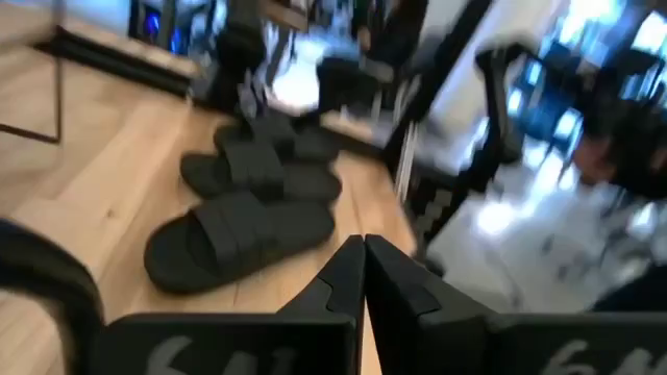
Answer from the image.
the camera and the surface at <47, 19> more than 10 cm apart?
(a) No
(b) Yes
-> b
If you measured from the camera, how much farther would the surface at <373, 184> be than the surface at <250, 290>?
(a) 21.3 cm
(b) 29.8 cm
(c) 58.7 cm
(d) 41.8 cm
-> b
From the camera's viewpoint, is the surface at <254, 73> closer in than the surface at <369, 160>?
(a) Yes
(b) No
-> a
Check whether the distance from the camera to the surface at <386, 226> exceeds 40 cm.
(a) Yes
(b) No
-> a
